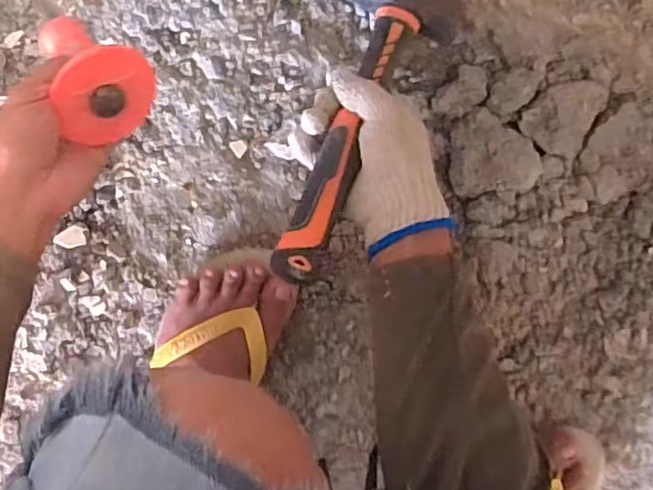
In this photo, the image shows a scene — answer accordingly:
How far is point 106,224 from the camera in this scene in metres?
0.574

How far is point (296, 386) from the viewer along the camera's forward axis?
2.066 feet

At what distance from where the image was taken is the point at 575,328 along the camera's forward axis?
2.129 feet

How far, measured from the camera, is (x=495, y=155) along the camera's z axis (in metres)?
0.597

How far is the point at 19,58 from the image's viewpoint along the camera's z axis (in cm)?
52.3

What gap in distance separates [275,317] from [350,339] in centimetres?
8.4

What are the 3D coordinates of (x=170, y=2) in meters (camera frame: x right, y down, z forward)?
(-0.139, -0.216, 0.530)

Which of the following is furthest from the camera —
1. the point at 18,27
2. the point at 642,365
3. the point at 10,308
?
the point at 642,365

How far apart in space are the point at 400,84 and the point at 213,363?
0.312 m

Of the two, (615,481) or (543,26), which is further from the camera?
(615,481)

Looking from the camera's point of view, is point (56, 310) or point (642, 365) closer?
point (56, 310)

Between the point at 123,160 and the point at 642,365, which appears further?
the point at 642,365

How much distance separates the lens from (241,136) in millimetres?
565

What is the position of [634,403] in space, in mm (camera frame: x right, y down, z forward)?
(299, 155, 676)

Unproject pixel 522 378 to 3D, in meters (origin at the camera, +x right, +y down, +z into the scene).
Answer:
(0.187, 0.129, 0.652)

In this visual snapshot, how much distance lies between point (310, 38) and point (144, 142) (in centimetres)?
18.0

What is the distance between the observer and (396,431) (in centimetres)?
42.9

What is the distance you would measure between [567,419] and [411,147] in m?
0.350

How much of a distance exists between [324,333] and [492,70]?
29.5 centimetres

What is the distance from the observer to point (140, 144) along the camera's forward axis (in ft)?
1.822

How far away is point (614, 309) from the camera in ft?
2.119

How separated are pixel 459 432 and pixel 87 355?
1.206ft

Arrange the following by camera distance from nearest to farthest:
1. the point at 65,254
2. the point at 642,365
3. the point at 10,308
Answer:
the point at 10,308 < the point at 65,254 < the point at 642,365
